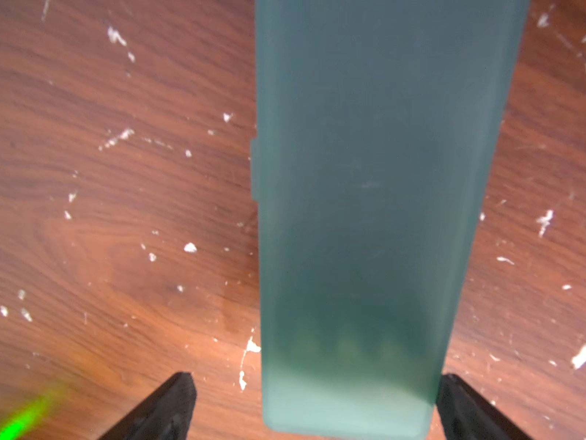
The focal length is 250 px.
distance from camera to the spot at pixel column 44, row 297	12.8 centimeters
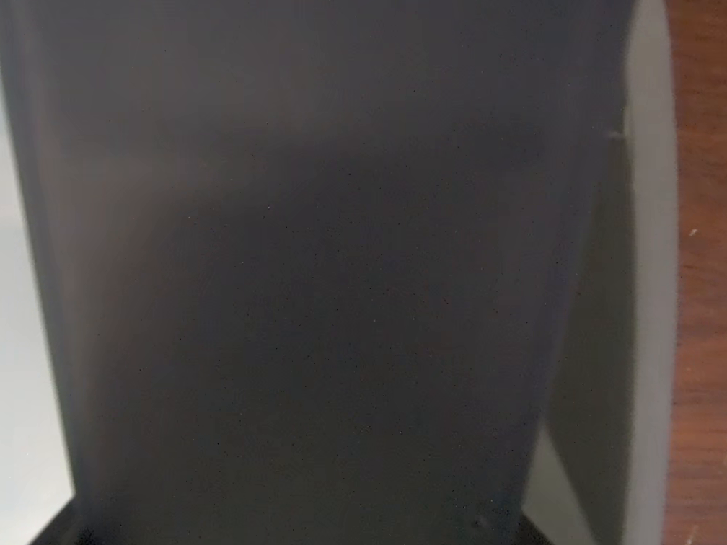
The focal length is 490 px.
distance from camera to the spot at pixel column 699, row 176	18.2 centimeters
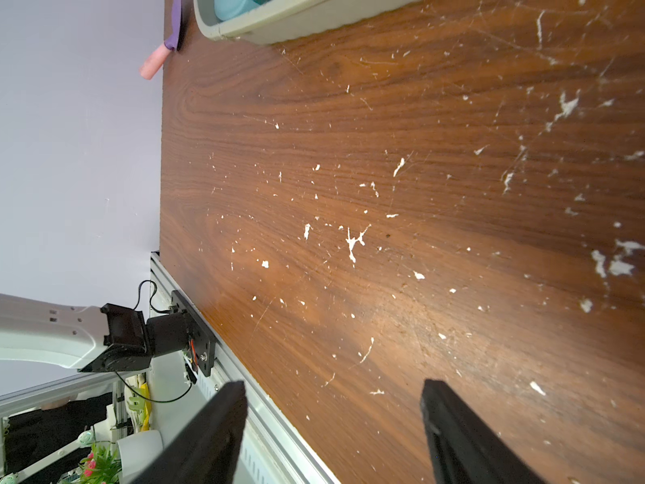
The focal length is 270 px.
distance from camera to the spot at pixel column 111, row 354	39.3 centimeters
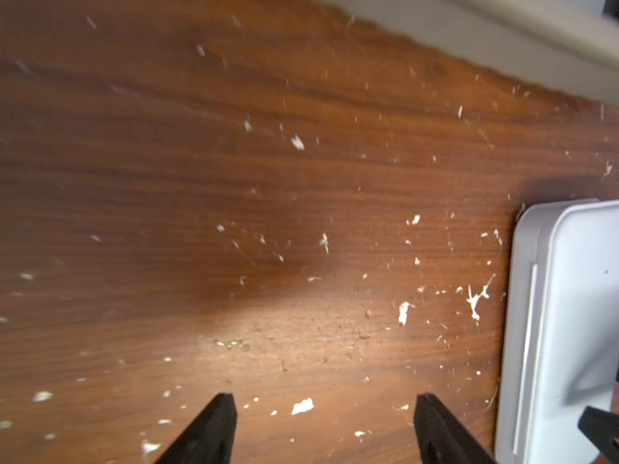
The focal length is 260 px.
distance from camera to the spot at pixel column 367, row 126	14.0 centimeters
